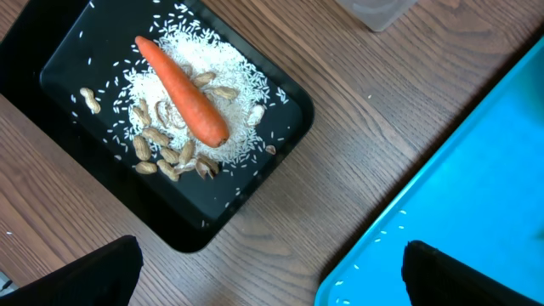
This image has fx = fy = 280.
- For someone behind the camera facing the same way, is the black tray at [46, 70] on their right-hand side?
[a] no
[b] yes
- [a]
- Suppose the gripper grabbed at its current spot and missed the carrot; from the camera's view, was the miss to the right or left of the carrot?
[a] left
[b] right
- [b]
